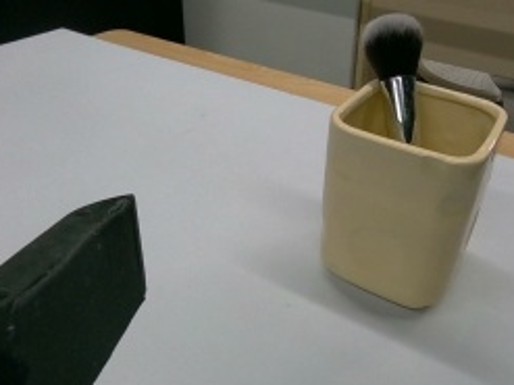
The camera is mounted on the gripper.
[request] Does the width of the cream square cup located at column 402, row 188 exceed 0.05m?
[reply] yes
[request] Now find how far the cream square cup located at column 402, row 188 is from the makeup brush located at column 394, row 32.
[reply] 0.093m
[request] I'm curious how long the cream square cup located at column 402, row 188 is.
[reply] 0.125m
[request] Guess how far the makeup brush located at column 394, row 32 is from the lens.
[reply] 0.252m
